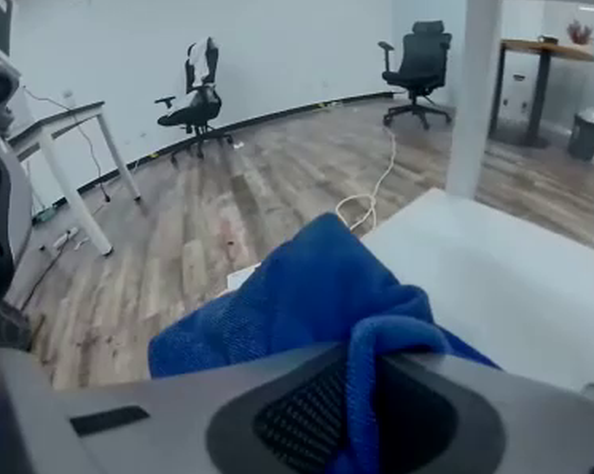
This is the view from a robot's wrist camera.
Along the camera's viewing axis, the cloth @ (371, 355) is 0.09 m out.
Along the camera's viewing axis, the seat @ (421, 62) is 1.78 m out.
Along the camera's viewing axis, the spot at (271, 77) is 2.87 m out.
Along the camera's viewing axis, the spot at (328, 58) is 2.90 m out.
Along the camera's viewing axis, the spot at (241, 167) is 1.75 m out.
